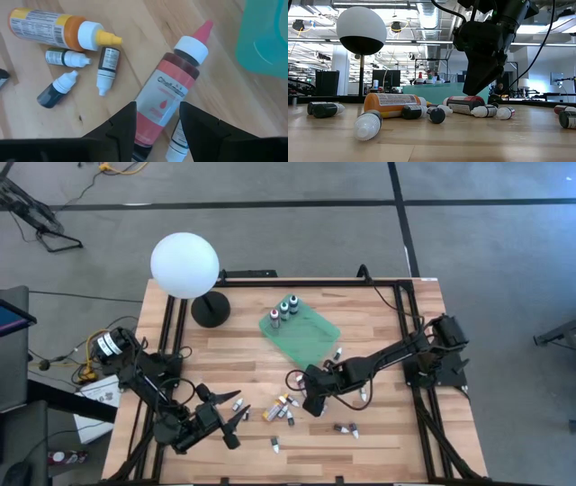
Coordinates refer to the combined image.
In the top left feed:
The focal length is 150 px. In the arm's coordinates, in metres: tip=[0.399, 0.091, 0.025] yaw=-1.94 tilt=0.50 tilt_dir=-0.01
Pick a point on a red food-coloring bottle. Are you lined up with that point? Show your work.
Red food-coloring bottle: at (164, 96)
Where the gripper would land: (159, 106)
Gap right in the picture ≈ 0.004 m
Gap up in the picture ≈ 0.007 m
Picture right, in the arm's axes = (cos(yaw), sin(yaw)) = (cos(-1.94), sin(-1.94)) = (-0.361, -0.933)
Picture up, in the arm's axes = (-sin(yaw), cos(yaw)) = (0.933, -0.361)
Move = gap right · picture right + gap up · picture up = 0.004 · (-0.361, -0.933) + 0.007 · (0.933, -0.361) = (0.005, -0.006) m
Goal = tip + move = (0.399, 0.091) + (0.005, -0.006) = (0.404, 0.085) m
Length of the move = √(0.005² + (-0.006)²) = 0.008 m
Lined up (within 0.02 m)? 0.008 < 0.02, so yes
